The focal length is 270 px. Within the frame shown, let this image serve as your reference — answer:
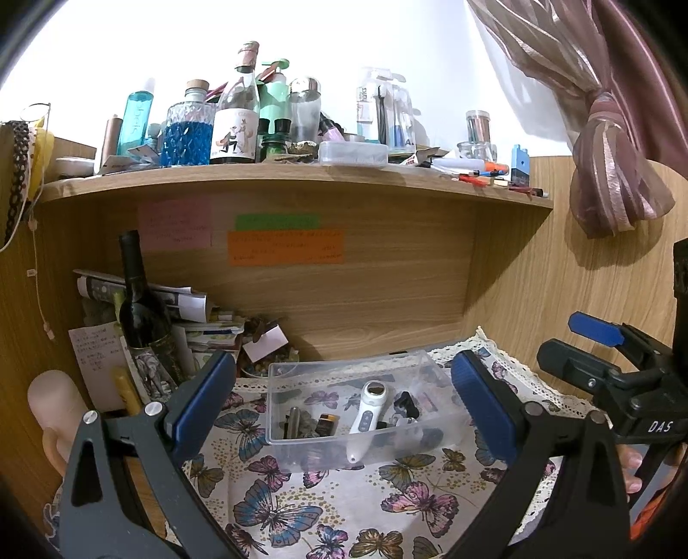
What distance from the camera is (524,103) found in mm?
385

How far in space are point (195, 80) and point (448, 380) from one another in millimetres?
522

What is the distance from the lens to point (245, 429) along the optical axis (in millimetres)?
314

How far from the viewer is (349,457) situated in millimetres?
264

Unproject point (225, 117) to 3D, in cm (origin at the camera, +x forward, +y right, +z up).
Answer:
(21.8, -12.4, 16.8)

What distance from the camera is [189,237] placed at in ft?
1.31

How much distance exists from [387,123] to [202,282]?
1.430 feet

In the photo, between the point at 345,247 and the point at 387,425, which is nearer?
the point at 387,425

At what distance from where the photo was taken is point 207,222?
404 millimetres

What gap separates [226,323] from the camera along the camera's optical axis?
38.5 centimetres

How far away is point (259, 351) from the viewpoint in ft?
1.35

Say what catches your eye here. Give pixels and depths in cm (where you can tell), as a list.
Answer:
- clear rectangular plastic bin [366,409]
- dark wine bottle [140,301]: 24.6 cm
- small metal cylinder [293,422]: 34.4 cm

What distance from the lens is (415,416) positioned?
0.35 m

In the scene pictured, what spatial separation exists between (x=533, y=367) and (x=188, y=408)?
1.789 ft

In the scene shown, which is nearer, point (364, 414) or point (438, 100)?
point (364, 414)

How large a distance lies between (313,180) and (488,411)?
22.7 centimetres

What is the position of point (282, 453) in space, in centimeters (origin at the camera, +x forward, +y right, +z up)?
(24.1, -6.9, -19.5)

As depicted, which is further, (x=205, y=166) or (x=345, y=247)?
(x=345, y=247)
